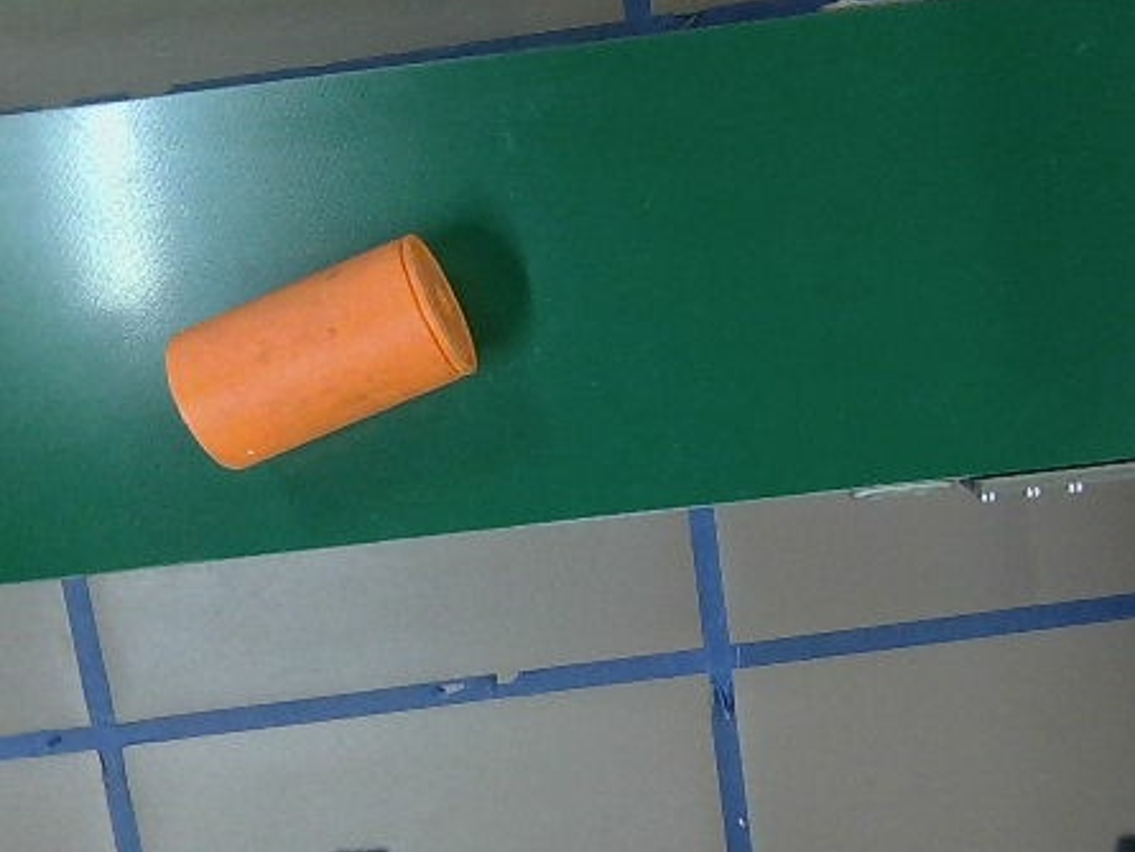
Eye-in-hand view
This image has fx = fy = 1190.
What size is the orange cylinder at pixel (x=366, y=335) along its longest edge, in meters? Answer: 0.089 meters
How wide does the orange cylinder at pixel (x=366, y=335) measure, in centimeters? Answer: 4.6 centimeters
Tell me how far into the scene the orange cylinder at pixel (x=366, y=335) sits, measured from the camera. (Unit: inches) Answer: 14.0 inches
